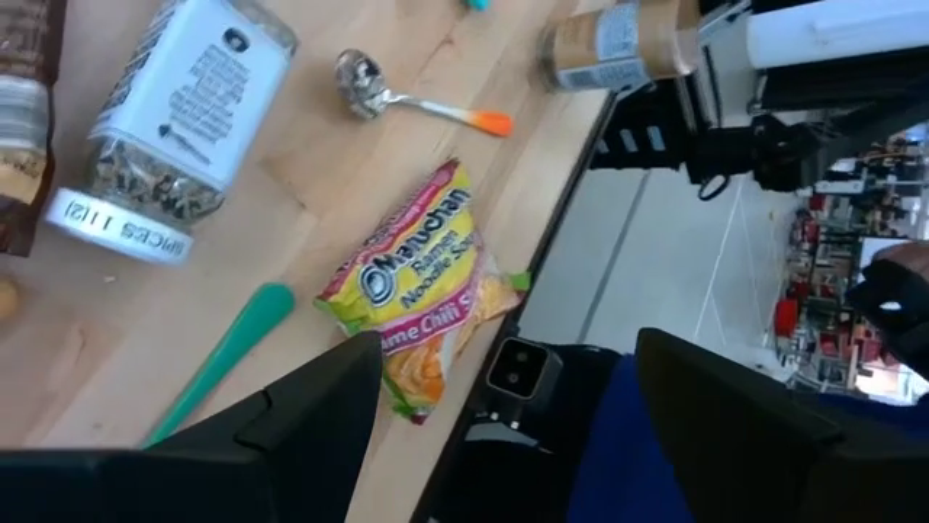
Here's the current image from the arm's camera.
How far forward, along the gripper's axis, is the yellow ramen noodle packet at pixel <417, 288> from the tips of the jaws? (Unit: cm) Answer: 13.9
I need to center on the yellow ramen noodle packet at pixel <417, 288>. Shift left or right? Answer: left
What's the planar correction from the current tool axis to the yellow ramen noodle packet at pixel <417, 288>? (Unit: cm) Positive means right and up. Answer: -3.8, -4.3
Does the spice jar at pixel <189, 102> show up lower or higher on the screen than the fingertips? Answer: higher
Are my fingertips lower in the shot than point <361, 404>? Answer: no
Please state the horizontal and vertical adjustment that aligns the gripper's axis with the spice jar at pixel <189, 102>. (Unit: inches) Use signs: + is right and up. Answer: -4.3, 2.1
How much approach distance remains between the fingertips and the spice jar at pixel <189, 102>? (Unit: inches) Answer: 3.1
